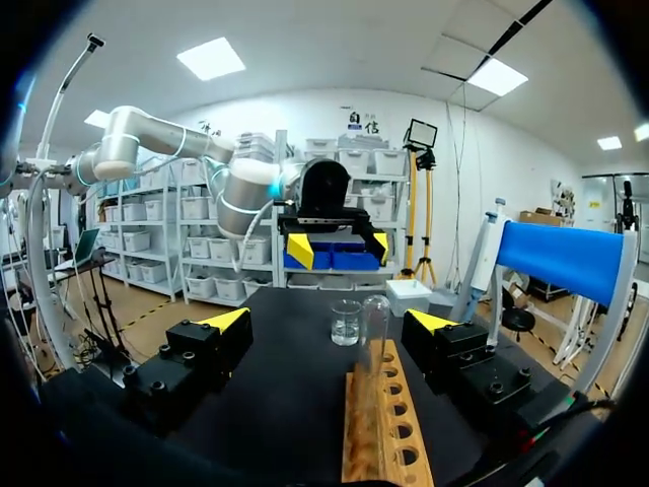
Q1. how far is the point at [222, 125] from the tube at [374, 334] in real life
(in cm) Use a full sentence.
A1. The Euclidean distance from the tube at [374, 334] to the point at [222, 125] measures 303.6 cm.

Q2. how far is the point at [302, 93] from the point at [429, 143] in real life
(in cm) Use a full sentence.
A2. The Euclidean distance from the point at [429, 143] to the point at [302, 93] measures 168.2 cm.

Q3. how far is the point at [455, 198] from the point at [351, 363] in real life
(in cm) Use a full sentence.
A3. The Euclidean distance from the point at [351, 363] to the point at [455, 198] measures 257.4 cm.

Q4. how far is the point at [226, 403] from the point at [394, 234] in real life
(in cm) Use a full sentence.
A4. The Euclidean distance from the point at [394, 234] to the point at [226, 403] measures 226.1 cm.

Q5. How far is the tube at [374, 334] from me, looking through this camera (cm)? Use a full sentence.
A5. The estimated depth of the tube at [374, 334] from the camera is 13.4 cm.

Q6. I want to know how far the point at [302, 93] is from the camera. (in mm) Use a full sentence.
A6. Seen from the camera, the point at [302, 93] lies at a depth of 2240 mm.

